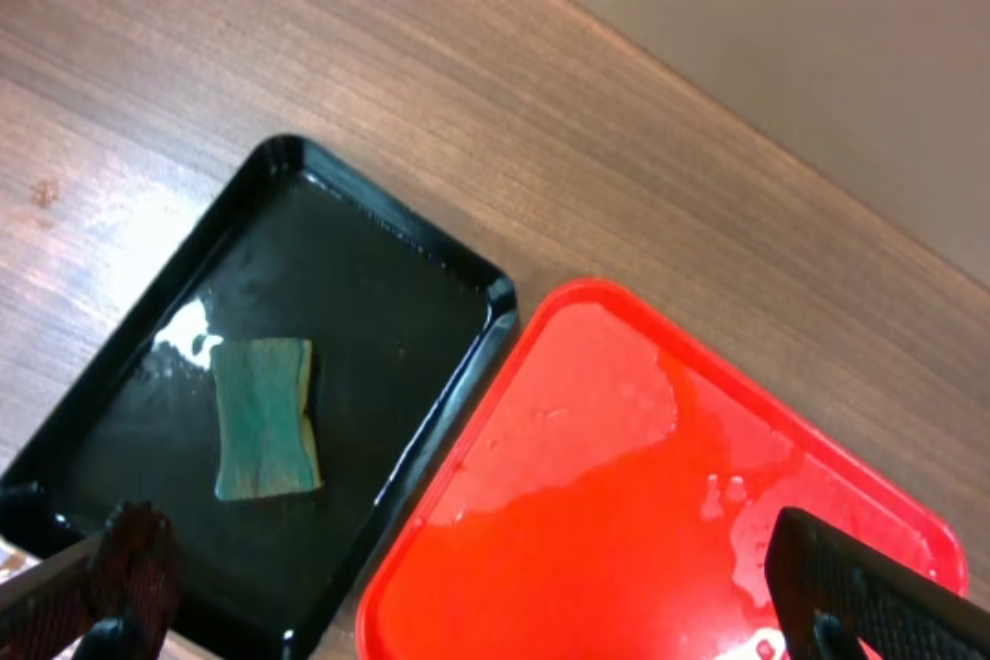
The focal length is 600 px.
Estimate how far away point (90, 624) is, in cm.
7.6
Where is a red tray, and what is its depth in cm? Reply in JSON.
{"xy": [578, 549], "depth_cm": 40.4}
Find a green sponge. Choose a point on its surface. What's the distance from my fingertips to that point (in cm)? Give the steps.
Where the fingertips would meet: pixel (468, 541), depth ≈ 9.5 cm
Green sponge: pixel (270, 466), depth ≈ 34.1 cm
Ahead = object depth − fingertip depth = 34.1 − 9.5 = 24.6 cm
Right of the fingertips ≈ -11.6 cm
Down from the fingertips ≈ 4.4 cm
Straight-line distance = √(ahead² + right² + down²) = √(24.6² + (-11.6)² + 4.4²) = 27.6 cm
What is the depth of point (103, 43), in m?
0.378
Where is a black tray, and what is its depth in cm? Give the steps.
Position in the image: (310, 259)
Edges: (127, 318), (402, 504)
Size in pixels = √((402 − 127)² + (504 − 318)²) = 332 px
Physical size ≈ 19.7 cm
Depth = focal length × physical size ÷ size in pixels = 600 × 19.7 ÷ 332 = 35.6 cm
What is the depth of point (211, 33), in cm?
39.5
